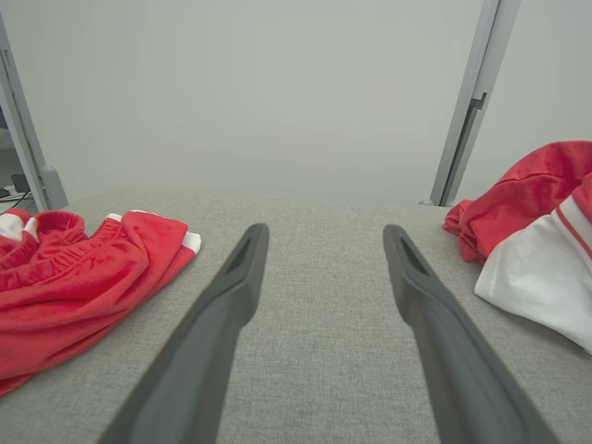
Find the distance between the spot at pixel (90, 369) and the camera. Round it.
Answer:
8 inches
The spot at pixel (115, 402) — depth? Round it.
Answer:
8 inches
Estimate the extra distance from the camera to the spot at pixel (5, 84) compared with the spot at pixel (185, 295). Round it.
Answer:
18 inches
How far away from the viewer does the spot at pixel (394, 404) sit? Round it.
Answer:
7 inches
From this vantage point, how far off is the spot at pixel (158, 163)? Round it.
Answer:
31 inches
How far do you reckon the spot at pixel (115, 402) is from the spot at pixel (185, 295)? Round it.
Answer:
3 inches
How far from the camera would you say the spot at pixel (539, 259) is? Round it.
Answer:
9 inches
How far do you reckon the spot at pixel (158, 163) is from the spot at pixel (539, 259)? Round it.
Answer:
31 inches
